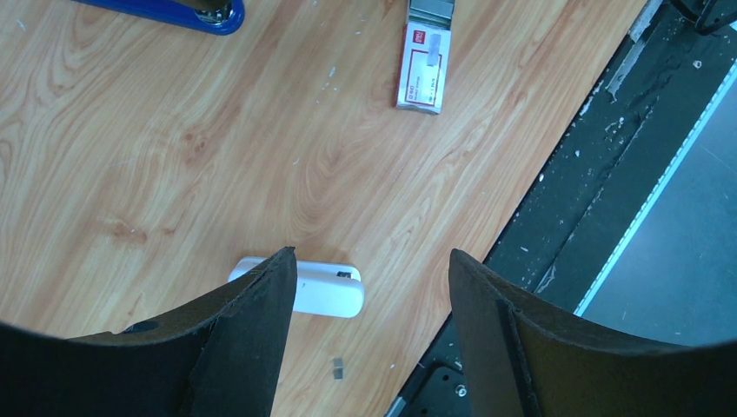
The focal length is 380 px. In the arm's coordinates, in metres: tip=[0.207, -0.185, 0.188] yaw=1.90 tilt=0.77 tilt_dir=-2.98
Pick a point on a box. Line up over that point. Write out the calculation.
Box: pixel (426, 45)
Where the gripper would land: (338, 204)
Gap right in the image ~ 0.071 m
Gap up in the image ~ 0.132 m
Image right, in the arm's axes = (cos(yaw), sin(yaw)) = (cos(1.90), sin(1.90)) = (-0.323, 0.946)
Image up, in the arm's axes = (-sin(yaw), cos(yaw)) = (-0.946, -0.323)
Move = gap right * image right + gap up * image up = 0.071 * (-0.323, 0.946) + 0.132 * (-0.946, -0.323) = (-0.148, 0.025) m
New position = tip + move = (0.207, -0.185) + (-0.148, 0.025) = (0.059, -0.160) m
Length of the move = sqrt((-0.148)**2 + 0.025**2) = 0.150 m
Lined up before the move (within 0.02 m)? 0.150 >= 0.02, so no
